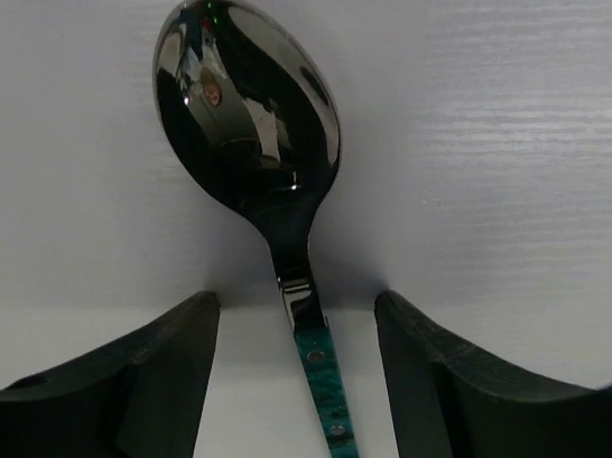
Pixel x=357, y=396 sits 169 millimetres from the camera.
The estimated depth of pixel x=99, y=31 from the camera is 105 millimetres.
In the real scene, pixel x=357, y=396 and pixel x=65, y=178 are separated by 127 millimetres, point to point.
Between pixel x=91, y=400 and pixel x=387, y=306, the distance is 83 millimetres.
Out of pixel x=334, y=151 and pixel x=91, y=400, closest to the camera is pixel x=91, y=400.
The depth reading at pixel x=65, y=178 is 125 millimetres.
